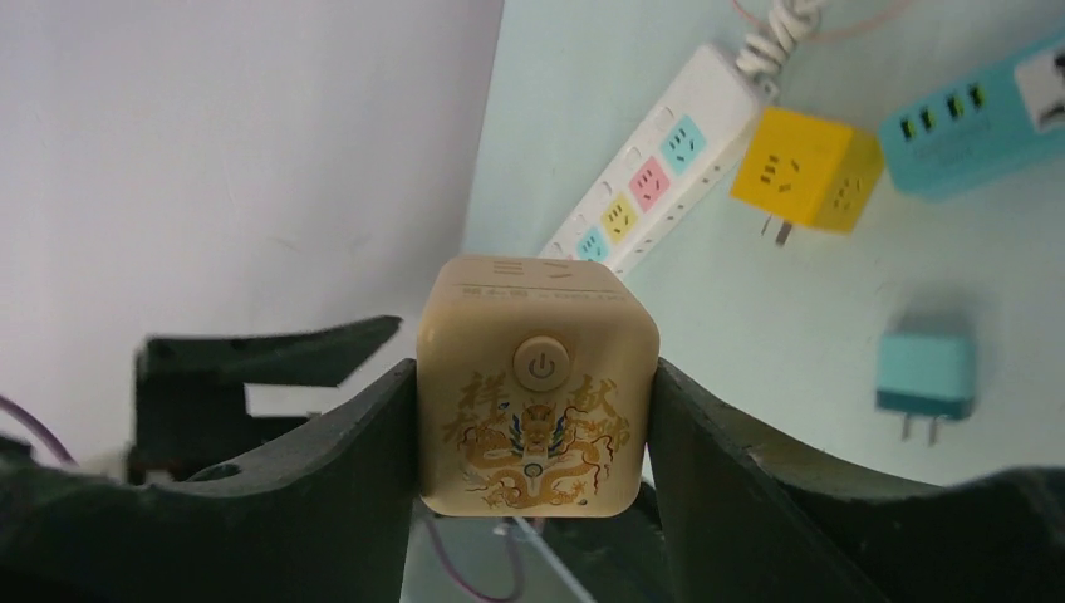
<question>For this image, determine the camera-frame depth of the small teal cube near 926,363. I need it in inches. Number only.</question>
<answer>11.3</answer>
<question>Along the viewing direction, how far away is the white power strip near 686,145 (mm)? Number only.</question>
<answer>409</answer>
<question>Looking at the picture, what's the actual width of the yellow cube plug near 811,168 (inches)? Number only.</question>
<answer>3.0</answer>
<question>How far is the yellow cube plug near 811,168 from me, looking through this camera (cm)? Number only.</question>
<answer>30.4</answer>
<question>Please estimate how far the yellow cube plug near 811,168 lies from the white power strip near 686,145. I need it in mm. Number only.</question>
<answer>122</answer>
